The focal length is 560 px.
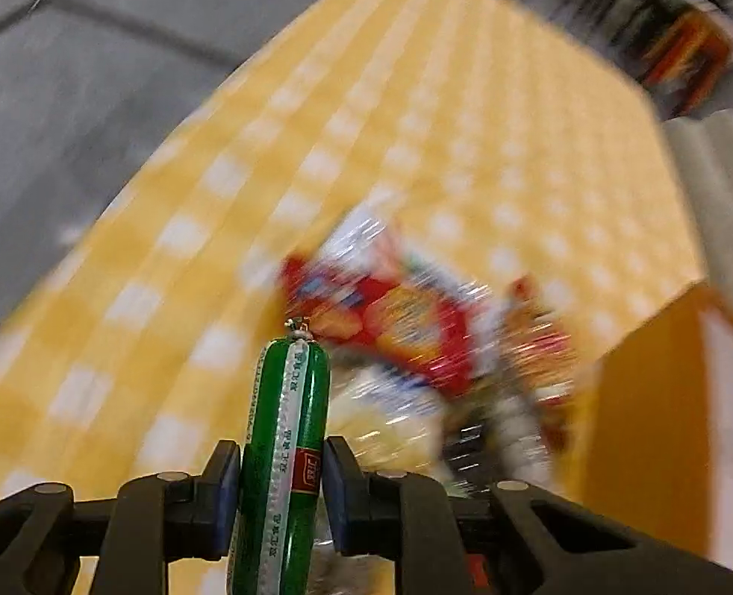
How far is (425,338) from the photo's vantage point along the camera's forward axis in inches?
12.03

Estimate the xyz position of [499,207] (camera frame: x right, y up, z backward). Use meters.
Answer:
(0.118, 0.079, -0.477)

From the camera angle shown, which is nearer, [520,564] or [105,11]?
[520,564]

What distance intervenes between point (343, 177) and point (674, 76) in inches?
110.41

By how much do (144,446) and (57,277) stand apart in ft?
0.354

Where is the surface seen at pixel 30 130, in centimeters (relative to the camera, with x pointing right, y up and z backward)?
(-57.5, 30.3, -81.0)

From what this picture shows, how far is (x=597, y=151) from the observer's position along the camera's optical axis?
66.0 cm

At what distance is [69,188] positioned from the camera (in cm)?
77.8

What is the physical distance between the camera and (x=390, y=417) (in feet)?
0.831

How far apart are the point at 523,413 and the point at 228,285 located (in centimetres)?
18.1

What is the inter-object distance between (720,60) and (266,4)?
2259 millimetres

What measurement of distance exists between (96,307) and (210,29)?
45.45 inches

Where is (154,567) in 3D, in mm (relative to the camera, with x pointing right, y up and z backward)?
(-28, -37, -66)

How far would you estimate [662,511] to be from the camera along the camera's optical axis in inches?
10.12

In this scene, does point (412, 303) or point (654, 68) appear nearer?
point (412, 303)

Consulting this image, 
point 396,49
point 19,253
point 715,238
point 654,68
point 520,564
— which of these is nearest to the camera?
point 520,564

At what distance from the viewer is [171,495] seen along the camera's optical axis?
94mm

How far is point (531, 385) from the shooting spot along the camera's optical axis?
30.0 cm

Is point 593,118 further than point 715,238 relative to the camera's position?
No

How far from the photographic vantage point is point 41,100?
861mm

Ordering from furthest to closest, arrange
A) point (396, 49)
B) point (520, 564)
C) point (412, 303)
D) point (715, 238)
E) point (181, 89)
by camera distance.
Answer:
point (181, 89), point (715, 238), point (396, 49), point (412, 303), point (520, 564)

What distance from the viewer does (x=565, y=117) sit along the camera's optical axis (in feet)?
2.221

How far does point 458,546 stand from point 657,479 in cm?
26.2
